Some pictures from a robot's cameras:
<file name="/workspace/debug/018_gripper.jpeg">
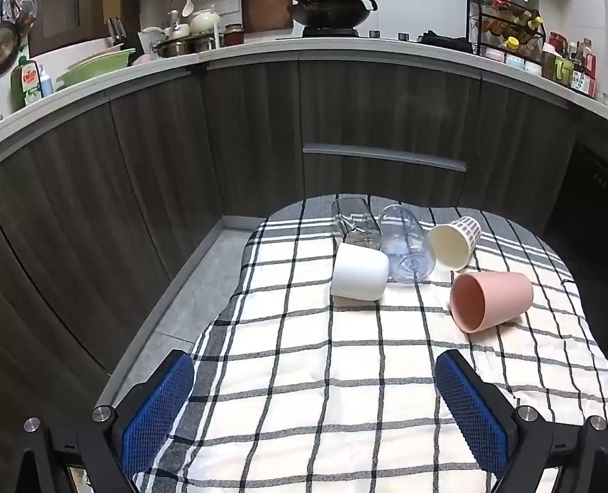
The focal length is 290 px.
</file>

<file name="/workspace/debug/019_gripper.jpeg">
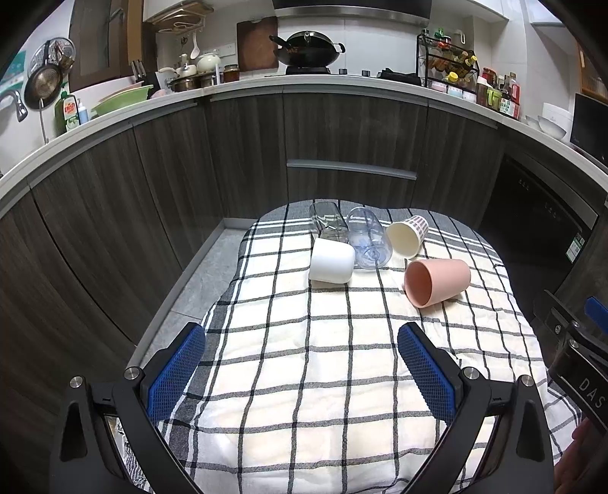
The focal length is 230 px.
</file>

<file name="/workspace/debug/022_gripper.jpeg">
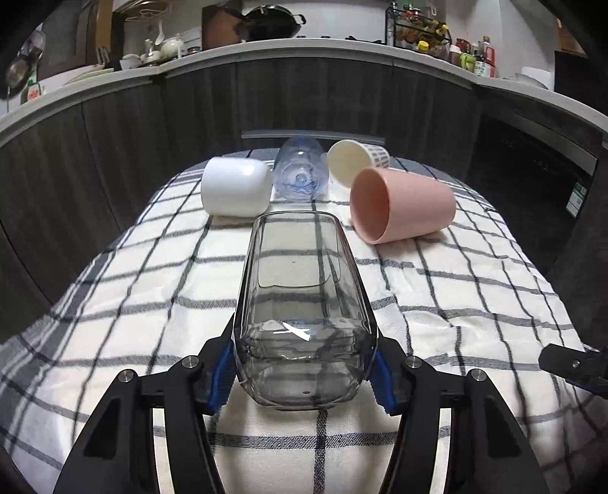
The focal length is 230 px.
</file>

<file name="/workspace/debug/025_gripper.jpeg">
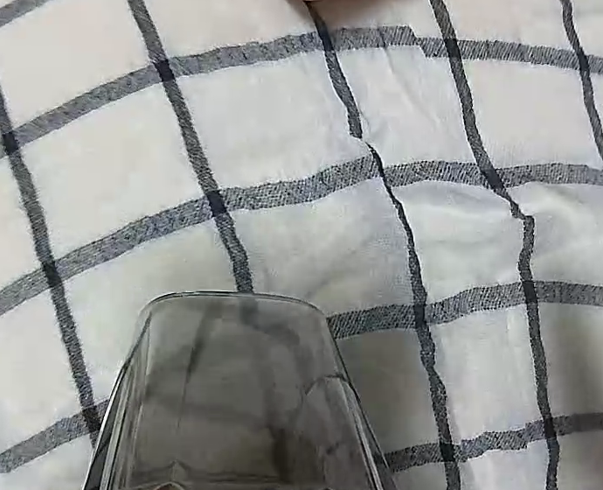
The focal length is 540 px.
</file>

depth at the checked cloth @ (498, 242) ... 181 millimetres
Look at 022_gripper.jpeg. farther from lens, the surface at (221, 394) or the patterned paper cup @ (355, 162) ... The patterned paper cup @ (355, 162)
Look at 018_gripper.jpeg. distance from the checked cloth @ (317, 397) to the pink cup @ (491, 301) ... 217 millimetres
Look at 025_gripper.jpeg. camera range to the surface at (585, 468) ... 183 millimetres
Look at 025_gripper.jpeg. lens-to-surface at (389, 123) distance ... 181 millimetres
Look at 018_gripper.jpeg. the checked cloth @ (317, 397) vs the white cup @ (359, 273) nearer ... The checked cloth
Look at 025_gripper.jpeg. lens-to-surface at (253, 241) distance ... 174 millimetres
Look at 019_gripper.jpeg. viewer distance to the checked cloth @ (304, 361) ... 275 millimetres
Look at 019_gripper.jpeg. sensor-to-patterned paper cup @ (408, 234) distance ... 386 millimetres
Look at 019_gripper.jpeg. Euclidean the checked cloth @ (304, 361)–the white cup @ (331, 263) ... 144 millimetres
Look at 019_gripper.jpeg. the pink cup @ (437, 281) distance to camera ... 289 millimetres
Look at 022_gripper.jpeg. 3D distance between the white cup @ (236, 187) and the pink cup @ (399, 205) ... 153 millimetres
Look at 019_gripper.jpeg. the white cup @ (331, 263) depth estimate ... 336 millimetres
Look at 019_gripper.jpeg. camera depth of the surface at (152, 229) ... 711 millimetres
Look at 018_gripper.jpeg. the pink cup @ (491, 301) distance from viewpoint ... 273 millimetres
